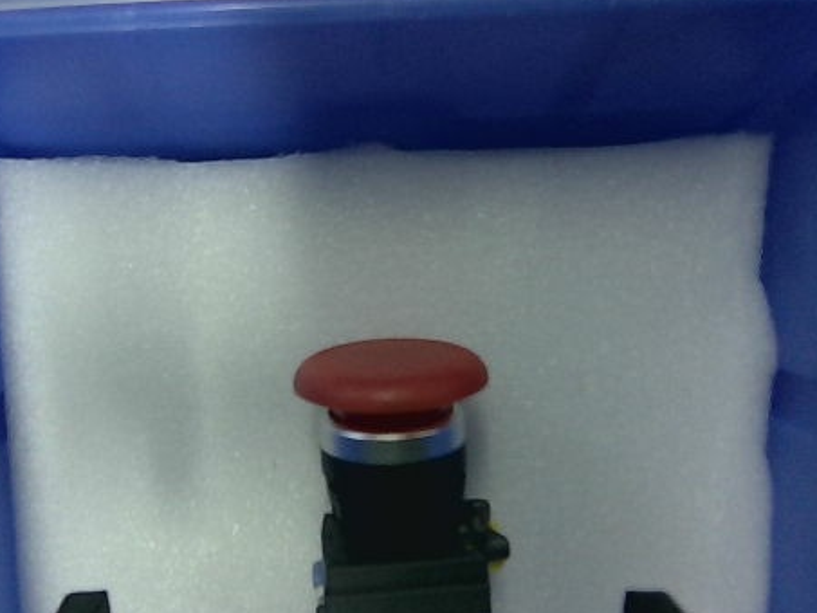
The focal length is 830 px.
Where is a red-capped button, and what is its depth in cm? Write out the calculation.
Pixel: (386, 384)
Edges: (294, 385), (484, 385)
Size in the image = 484 - 294 = 190 px
True size ~ 4.0 cm
Depth = focal length * true size / size in the image = 830 * 4.0 / 190 = 17.5 cm
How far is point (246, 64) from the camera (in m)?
0.161
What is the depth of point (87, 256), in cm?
19.2
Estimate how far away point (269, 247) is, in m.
0.191
